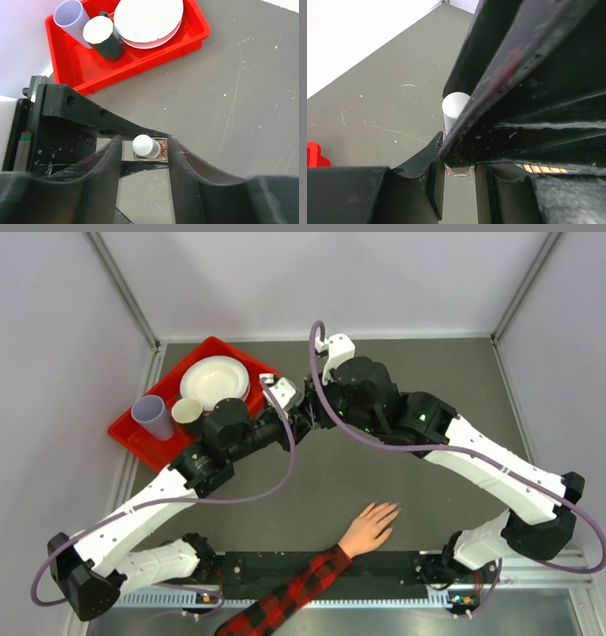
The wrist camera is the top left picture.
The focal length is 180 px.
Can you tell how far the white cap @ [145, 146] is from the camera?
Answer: around 13.1 cm
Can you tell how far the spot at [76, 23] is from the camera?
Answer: around 48.3 cm
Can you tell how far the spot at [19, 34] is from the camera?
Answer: around 54.7 cm
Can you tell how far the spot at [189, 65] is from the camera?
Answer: around 52.1 cm
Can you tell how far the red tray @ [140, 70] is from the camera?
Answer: around 52.9 cm
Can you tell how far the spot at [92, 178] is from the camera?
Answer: around 7.0 cm
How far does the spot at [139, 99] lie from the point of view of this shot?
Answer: around 52.8 cm
